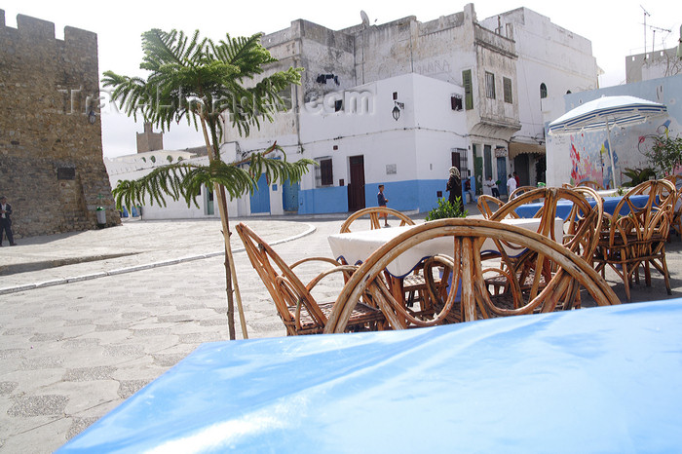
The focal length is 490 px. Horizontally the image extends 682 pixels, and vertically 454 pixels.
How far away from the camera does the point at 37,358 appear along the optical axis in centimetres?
335

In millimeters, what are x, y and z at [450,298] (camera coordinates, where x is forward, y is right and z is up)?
(1684, 377, -246)

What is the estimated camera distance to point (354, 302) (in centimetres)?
144

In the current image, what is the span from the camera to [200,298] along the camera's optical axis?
16.9 feet

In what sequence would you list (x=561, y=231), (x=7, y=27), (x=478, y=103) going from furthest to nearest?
(x=478, y=103)
(x=7, y=27)
(x=561, y=231)

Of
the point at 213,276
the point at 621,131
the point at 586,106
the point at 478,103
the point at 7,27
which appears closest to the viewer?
the point at 213,276

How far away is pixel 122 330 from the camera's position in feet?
13.1

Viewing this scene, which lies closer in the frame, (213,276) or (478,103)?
(213,276)

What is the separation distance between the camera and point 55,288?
6570 millimetres

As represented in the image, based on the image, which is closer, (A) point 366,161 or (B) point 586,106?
(B) point 586,106

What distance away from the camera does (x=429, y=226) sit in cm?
141

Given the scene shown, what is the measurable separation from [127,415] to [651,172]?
8949 millimetres

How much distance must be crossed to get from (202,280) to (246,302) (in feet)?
6.13

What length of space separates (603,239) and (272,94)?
2.91m

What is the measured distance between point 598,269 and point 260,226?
12.8 meters

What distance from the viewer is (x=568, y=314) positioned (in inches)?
42.1

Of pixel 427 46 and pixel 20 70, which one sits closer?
pixel 20 70

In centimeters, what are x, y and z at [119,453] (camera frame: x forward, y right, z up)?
(64, -29, -30)

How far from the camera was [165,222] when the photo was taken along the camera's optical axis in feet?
73.7

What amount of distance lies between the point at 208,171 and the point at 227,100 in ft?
1.54

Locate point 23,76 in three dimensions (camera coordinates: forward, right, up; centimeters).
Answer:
(1709, -1107, 526)

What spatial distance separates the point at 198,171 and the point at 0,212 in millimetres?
15339

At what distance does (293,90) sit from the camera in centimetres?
2288
